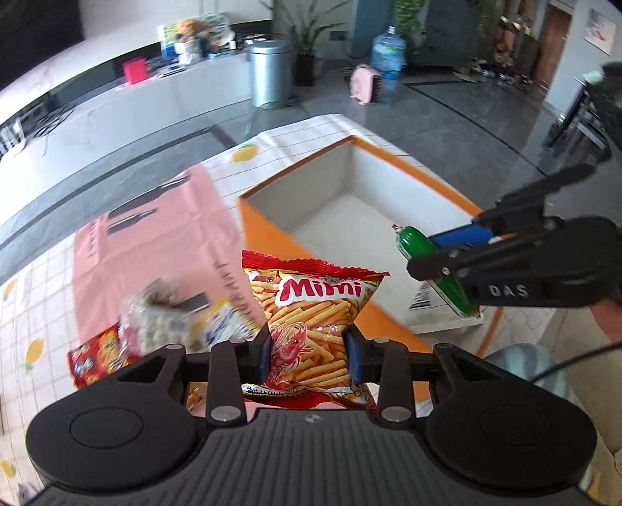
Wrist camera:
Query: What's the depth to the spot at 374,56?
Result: 197.4 cm.
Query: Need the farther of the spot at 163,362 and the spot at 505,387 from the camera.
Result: The spot at 163,362.
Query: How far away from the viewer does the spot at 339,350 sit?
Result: 12.0 cm.
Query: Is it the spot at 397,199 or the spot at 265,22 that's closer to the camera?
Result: The spot at 397,199.
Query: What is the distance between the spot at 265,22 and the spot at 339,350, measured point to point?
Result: 213.9 cm.
